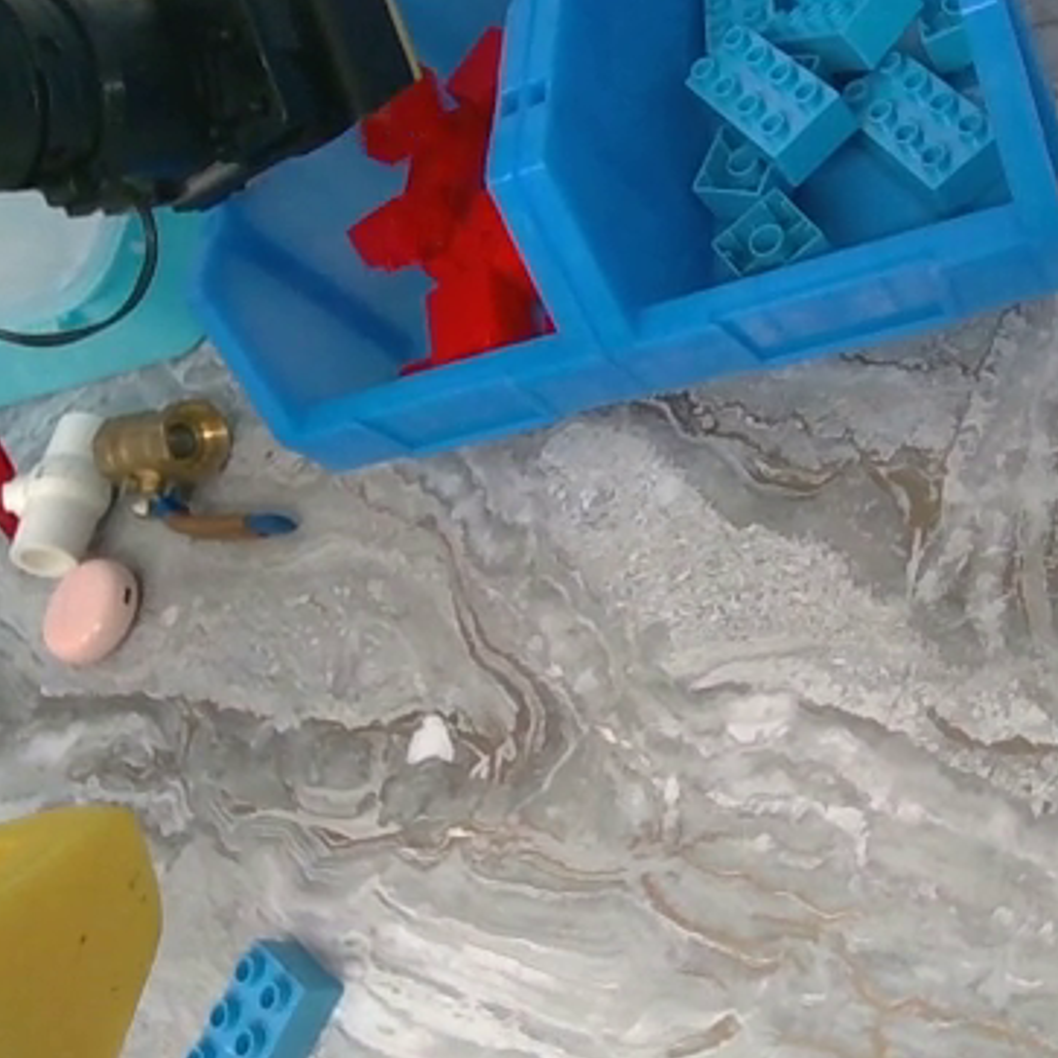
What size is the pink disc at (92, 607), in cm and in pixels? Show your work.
Actual size ≈ 5.0 cm
Edge pixels: (78, 664), (105, 557)
Size in pixels = √((105 − 78)² + (664 − 557)²) = 110 px
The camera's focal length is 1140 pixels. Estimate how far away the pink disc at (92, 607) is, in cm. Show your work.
Depth = focal length × actual size ÷ size in pixels = 1140 × 5.0 ÷ 110 = 51.8 cm
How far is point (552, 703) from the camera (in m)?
0.399
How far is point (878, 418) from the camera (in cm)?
38.5
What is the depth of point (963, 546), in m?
0.351
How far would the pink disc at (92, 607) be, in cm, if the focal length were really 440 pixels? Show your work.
Depth = focal length × actual size ÷ size in pixels = 440 × 5.0 ÷ 110 = 20.0 cm
